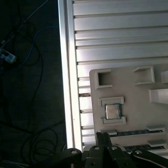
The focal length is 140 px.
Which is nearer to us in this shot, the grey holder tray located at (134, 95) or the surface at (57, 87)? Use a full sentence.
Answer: From the camera's viewpoint, the closer of the grey holder tray located at (134, 95) and the surface at (57, 87) is the grey holder tray located at (134, 95).
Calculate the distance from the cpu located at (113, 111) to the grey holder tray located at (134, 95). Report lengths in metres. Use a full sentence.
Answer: Going straight from the cpu located at (113, 111) to the grey holder tray located at (134, 95) covers 0.068 metres.
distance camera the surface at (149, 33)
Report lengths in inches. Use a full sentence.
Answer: Looking through the camera, the surface at (149, 33) is about 13.5 inches away.
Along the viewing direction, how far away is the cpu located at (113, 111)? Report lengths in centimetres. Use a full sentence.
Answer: From the viewpoint of this photo, the cpu located at (113, 111) is 31.7 centimetres away.
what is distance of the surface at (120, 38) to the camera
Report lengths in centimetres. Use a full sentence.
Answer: The distance between the lens and the surface at (120, 38) is 34.6 centimetres.
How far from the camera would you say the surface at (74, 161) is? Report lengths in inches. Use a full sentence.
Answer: In camera coordinates, the surface at (74, 161) has a depth of 3.9 inches.
